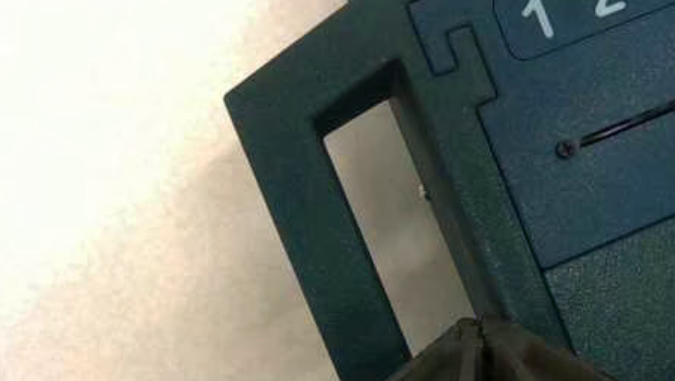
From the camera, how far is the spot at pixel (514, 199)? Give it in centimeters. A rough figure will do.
13 cm
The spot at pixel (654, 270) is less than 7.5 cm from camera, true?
No
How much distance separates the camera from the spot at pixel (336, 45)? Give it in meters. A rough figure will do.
0.14 m
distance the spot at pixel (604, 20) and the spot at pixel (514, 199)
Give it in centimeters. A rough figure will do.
4 cm
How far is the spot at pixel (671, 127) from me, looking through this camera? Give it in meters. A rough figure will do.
0.13 m
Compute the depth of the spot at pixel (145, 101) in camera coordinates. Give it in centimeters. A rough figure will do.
23 cm
